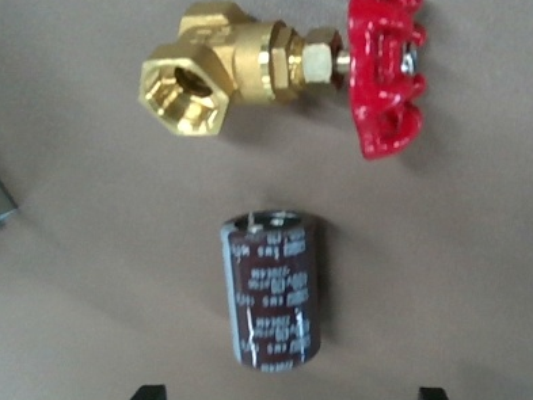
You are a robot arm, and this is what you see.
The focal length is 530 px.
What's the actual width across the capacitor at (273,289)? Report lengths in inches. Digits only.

1.1

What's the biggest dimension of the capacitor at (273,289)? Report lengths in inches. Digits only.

2.0

